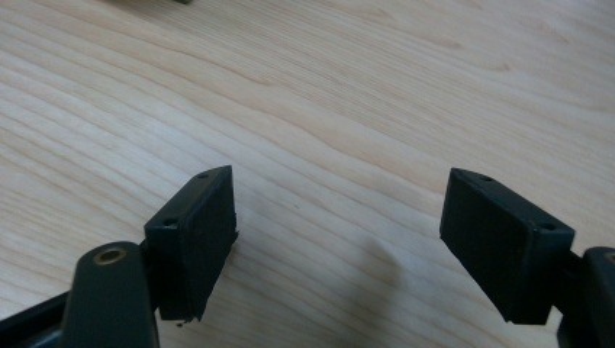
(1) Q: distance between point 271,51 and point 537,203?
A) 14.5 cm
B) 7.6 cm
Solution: A
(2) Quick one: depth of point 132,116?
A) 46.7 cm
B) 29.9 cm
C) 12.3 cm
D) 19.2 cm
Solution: C
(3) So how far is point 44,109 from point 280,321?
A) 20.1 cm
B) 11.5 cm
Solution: B
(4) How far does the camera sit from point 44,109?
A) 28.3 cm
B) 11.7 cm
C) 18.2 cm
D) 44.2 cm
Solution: B
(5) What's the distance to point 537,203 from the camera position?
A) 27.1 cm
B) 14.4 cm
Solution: B
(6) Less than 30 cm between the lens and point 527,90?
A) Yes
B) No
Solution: A
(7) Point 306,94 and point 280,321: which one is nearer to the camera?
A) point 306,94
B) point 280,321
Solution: B
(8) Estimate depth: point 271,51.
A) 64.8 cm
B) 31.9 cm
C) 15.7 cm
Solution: C
